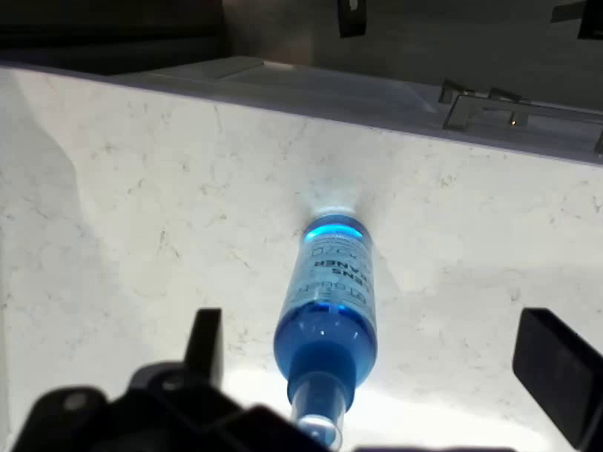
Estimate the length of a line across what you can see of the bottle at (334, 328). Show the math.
Actual size ≈ 4.4 cm
Edges: (280, 313), (377, 340)
Size in pixels = √((377 - 280)² + (340 - 313)²) = 101 px
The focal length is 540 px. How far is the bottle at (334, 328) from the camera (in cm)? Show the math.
Distance = focal length · actual size / size in pixels = 540 · 4.4 / 101 = 23.5 cm
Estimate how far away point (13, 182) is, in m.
0.387
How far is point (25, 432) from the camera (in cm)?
9.9
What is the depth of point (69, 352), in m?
0.439
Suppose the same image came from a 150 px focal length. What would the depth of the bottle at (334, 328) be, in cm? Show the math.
Distance = focal length · actual size / size in pixels = 150 · 4.4 / 101 = 6.5 cm
